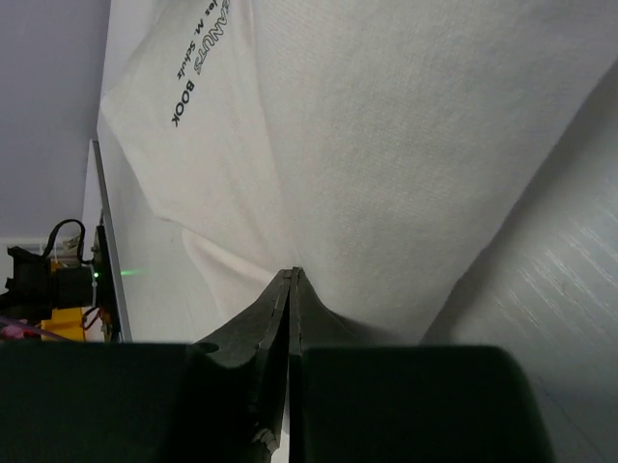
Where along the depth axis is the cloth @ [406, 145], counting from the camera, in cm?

9.5 centimetres

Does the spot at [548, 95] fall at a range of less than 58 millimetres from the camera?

no

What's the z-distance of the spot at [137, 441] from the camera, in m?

0.029 metres

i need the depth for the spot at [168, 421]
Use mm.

30 millimetres

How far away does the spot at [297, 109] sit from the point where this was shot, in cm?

11.2 centimetres

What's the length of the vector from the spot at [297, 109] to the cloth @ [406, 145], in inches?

1.4 inches

